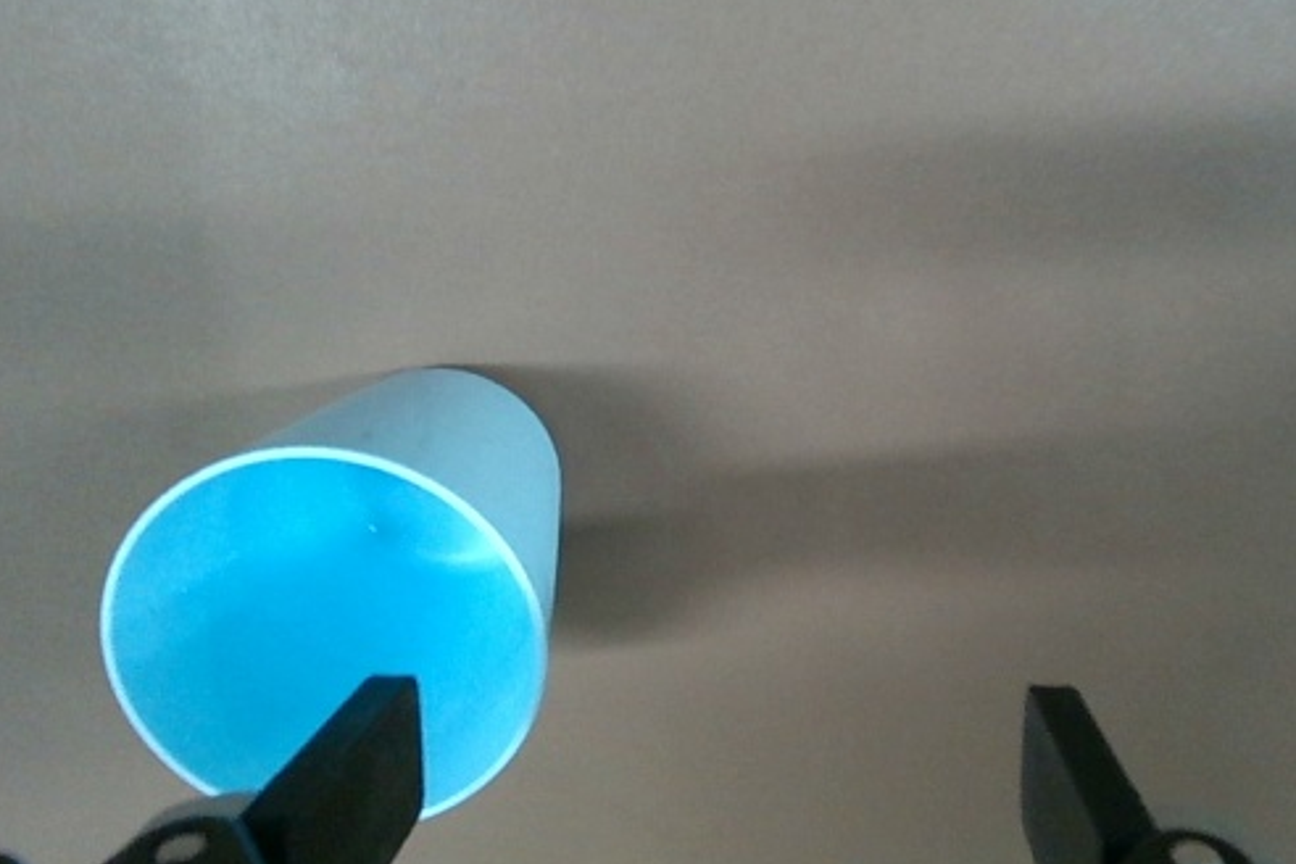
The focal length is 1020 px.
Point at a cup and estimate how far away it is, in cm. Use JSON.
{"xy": [372, 541], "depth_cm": 25.7}
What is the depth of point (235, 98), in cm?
23.2
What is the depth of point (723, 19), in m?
0.23
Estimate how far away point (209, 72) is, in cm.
23.0
